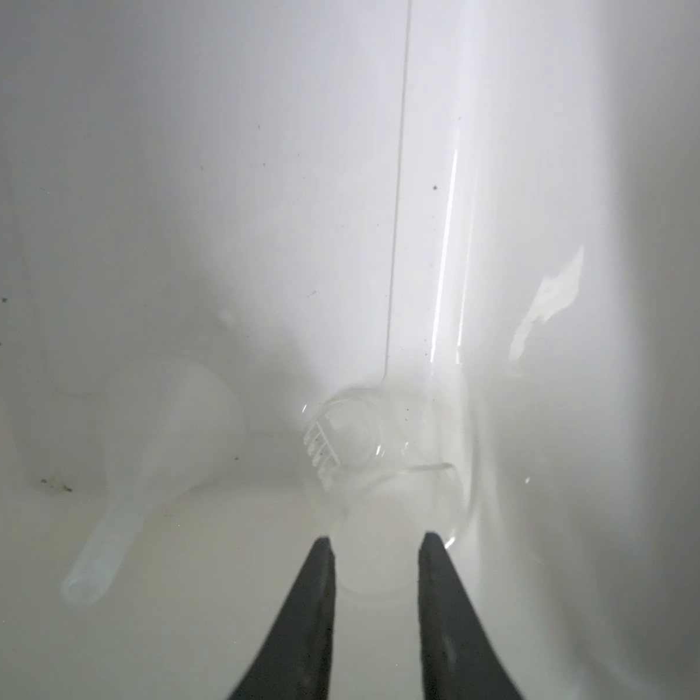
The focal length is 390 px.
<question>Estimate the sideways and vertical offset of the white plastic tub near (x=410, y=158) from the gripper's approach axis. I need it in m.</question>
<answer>right 0.018 metres; up 0.077 metres</answer>
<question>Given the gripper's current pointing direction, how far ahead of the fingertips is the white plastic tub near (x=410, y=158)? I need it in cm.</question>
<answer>10.0 centimetres</answer>
